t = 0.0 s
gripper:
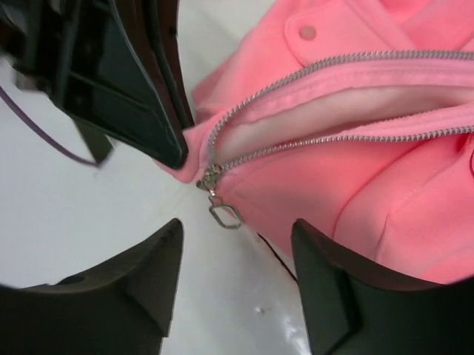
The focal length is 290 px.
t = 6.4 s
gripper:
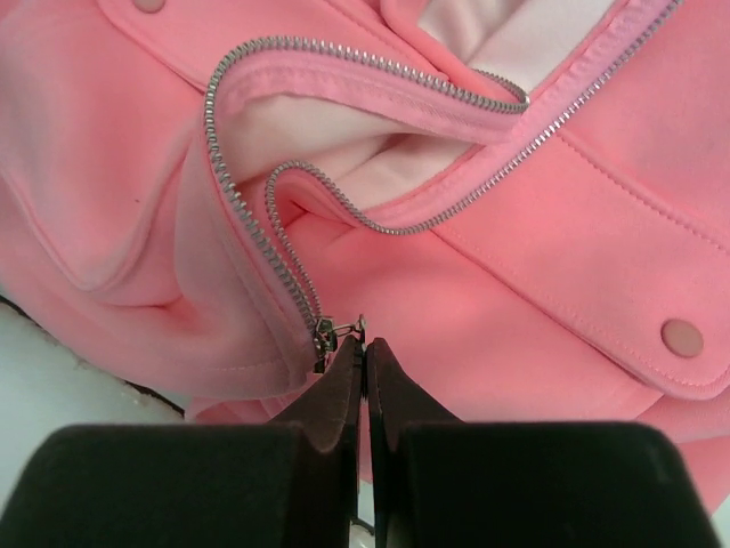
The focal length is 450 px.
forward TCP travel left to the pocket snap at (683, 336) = 23 millimetres.
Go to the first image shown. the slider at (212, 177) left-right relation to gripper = Left.
